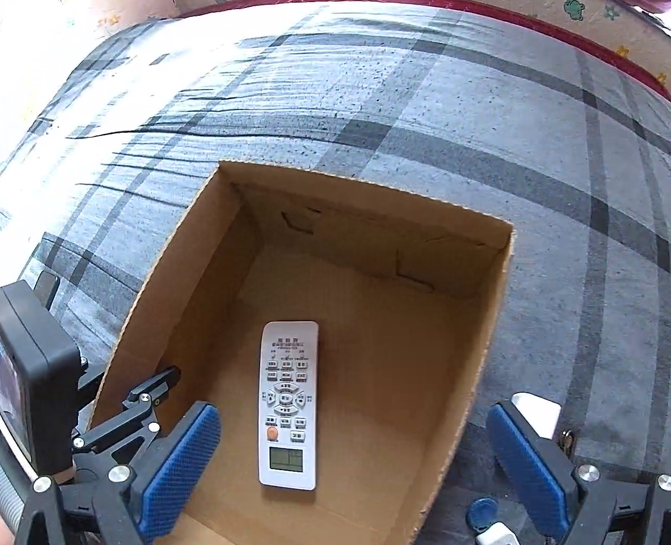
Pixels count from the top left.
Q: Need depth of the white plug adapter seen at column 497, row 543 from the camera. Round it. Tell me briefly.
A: 15 cm from the camera.
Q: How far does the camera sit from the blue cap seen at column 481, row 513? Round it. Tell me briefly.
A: It's about 18 cm away.
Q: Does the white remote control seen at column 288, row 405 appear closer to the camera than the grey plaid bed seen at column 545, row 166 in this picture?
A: yes
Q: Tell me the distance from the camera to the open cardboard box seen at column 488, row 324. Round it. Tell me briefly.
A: Roughly 15 cm.
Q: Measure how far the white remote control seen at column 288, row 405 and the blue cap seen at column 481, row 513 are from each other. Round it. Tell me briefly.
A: approx 18 cm
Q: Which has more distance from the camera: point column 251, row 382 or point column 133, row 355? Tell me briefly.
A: Probably point column 251, row 382.
